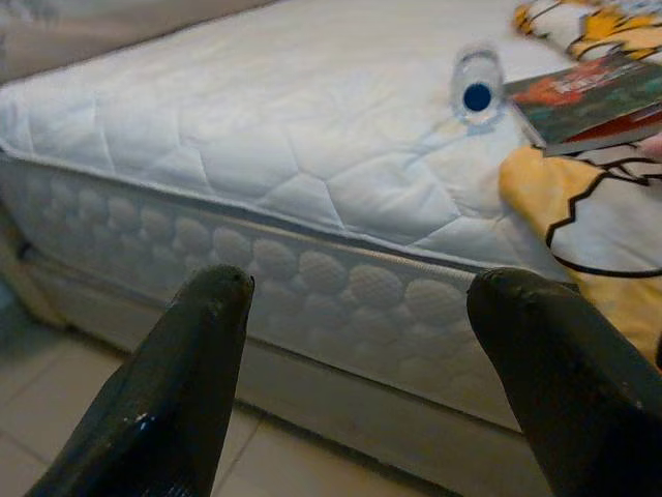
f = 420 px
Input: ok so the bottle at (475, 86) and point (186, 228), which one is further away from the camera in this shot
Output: point (186, 228)
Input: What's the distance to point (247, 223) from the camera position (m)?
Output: 0.504
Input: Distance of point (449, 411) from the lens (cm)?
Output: 50.6
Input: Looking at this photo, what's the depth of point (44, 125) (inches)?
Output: 25.9
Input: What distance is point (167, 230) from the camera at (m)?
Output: 0.578
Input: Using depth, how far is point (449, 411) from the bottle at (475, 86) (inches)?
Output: 14.6
